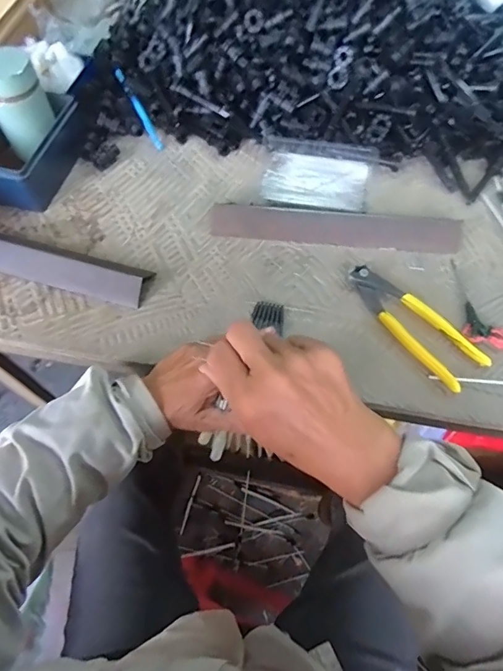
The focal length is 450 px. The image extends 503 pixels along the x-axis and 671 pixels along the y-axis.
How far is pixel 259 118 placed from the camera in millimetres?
591

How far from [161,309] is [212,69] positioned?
1.186 ft

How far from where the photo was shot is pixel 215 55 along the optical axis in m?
0.609

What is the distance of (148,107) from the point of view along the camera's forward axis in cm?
63.4

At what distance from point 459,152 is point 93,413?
557 mm

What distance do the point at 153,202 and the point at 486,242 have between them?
406 millimetres

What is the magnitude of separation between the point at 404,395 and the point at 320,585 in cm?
28.6

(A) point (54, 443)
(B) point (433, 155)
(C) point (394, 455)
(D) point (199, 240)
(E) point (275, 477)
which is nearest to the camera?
(C) point (394, 455)

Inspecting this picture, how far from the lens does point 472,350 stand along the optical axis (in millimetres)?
449

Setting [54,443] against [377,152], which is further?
[377,152]

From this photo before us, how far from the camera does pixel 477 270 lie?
20.19 inches

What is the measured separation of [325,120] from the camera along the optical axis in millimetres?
590

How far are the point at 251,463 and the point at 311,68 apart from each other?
0.766 m

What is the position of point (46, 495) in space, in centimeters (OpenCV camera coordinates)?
(-16.0, 12.5, 35.1)

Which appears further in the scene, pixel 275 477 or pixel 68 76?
pixel 275 477

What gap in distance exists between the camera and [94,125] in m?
0.604

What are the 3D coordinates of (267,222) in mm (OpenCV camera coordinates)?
(19, -136, 539)

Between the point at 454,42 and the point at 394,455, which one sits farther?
the point at 454,42

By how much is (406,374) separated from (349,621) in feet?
0.943

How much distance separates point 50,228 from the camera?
55.3 centimetres

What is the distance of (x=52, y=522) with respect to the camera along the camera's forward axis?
35.1 centimetres

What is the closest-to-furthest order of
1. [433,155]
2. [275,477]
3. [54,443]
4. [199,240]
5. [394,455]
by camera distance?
1. [394,455]
2. [54,443]
3. [199,240]
4. [433,155]
5. [275,477]

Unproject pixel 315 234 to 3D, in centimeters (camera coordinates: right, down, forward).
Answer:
(7.6, -12.0, 53.1)
